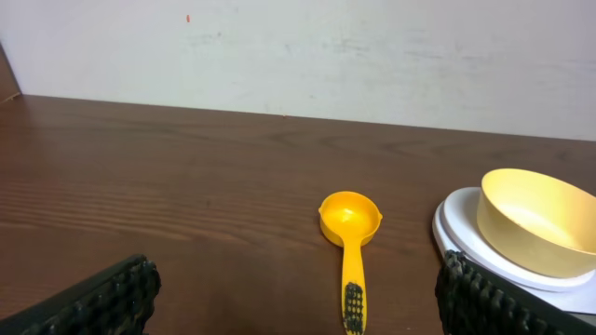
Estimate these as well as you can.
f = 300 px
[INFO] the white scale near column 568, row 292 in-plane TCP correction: 9.3 inches to the right, then 5.6 inches down
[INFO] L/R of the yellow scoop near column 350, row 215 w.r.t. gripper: Right
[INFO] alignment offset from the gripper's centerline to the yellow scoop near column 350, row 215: 2.2 inches to the right, then 5.0 inches down
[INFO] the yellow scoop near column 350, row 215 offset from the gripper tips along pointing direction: 8.4 inches
